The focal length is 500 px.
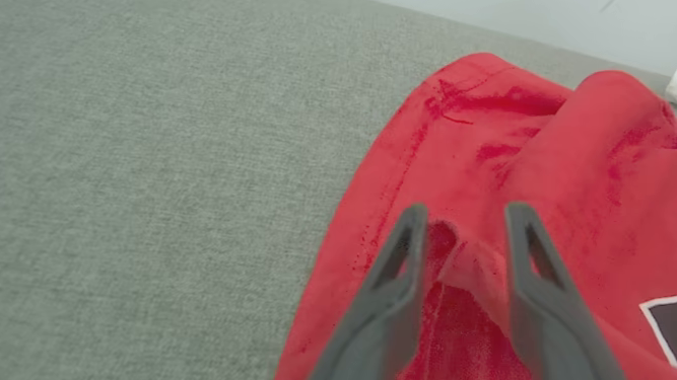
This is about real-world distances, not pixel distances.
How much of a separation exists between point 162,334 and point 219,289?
2.0 centimetres

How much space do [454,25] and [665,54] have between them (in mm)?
325

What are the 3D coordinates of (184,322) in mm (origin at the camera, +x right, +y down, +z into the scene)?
(-43, 39, 155)

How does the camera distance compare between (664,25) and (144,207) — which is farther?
(664,25)

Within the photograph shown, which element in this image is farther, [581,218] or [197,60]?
[197,60]

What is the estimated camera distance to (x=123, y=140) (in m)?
0.204

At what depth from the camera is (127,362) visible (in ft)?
0.482

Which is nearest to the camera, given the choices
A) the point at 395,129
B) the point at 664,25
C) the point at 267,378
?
the point at 267,378

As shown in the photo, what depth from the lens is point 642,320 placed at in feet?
0.529

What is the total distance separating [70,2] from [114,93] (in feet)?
0.283

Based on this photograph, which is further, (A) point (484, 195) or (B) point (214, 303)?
(A) point (484, 195)

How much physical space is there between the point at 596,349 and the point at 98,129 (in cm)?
19.5

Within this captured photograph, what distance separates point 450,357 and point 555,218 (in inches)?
2.55

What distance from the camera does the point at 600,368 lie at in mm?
60

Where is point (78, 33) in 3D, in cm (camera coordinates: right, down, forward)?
(-11.4, -7.0, 25.4)

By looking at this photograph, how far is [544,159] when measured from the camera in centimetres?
17.5

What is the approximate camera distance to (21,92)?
21.9 centimetres

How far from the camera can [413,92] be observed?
0.756 feet

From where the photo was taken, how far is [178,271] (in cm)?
16.7

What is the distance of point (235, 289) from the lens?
0.536 ft

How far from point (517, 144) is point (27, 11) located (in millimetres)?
236

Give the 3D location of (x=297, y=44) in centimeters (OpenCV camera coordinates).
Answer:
(-2.0, -7.7, 27.5)

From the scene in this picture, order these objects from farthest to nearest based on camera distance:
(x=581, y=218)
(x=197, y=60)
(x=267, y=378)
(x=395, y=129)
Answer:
(x=197, y=60) > (x=395, y=129) > (x=581, y=218) > (x=267, y=378)
